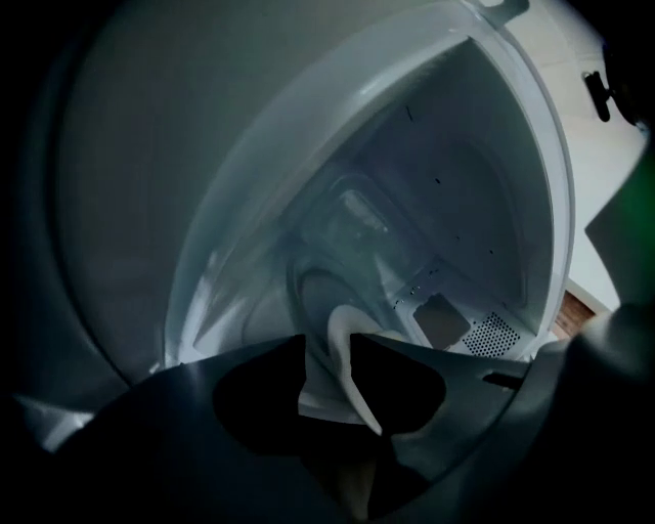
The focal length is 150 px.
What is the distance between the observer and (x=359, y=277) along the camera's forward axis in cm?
34.2

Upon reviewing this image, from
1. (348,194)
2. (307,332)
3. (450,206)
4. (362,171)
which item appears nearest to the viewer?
(307,332)

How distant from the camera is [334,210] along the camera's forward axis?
28.6 cm

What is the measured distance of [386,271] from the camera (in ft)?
1.119

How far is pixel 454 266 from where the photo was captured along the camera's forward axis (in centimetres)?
24.7

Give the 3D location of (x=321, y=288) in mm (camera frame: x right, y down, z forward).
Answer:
(-8, 37, 206)

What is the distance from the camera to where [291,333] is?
11.8 centimetres

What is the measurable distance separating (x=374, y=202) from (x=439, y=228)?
12.6 centimetres

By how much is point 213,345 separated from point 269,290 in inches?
2.71

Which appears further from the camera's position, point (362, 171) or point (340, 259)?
point (340, 259)

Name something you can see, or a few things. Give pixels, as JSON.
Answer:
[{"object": "perforated vent", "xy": [492, 334]}, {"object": "white plate", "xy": [343, 344]}]

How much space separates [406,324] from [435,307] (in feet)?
0.214

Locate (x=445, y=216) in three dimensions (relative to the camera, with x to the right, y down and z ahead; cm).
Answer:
(16.5, -6.2, 18.3)

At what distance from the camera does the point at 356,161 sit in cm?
21.8

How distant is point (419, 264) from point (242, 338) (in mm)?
356

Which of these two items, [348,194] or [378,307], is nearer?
[348,194]

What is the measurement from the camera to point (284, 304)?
13.5cm

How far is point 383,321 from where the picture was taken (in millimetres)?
277
